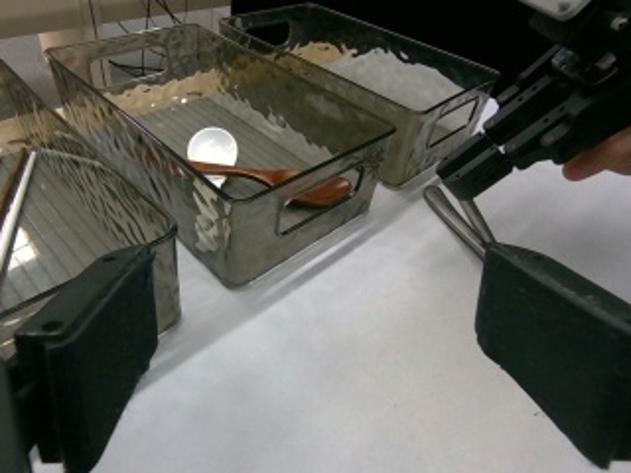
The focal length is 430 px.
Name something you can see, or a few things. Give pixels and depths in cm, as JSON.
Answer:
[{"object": "fork handles", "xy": [458, 219], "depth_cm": 36.7}]

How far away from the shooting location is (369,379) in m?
0.251

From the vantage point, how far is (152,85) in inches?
17.01

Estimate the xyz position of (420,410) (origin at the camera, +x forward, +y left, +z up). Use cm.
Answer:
(24.3, -5.8, -9.7)

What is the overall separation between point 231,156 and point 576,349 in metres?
0.328

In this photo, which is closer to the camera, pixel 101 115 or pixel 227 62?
pixel 101 115

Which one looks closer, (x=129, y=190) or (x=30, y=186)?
(x=129, y=190)

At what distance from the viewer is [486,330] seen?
9.3 cm

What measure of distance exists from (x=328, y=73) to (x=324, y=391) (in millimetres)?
273

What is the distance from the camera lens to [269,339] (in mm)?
259

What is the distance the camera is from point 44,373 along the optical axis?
60 mm

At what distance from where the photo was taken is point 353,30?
0.519m

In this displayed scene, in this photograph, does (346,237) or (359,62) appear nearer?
(346,237)

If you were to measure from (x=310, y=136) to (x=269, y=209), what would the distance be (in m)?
0.153

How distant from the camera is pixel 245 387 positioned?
23.4cm

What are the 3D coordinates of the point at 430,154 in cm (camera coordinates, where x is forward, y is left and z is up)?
(41.1, -10.8, 7.7)

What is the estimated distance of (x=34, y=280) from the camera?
0.849 ft

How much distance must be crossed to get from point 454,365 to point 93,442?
23.9 centimetres
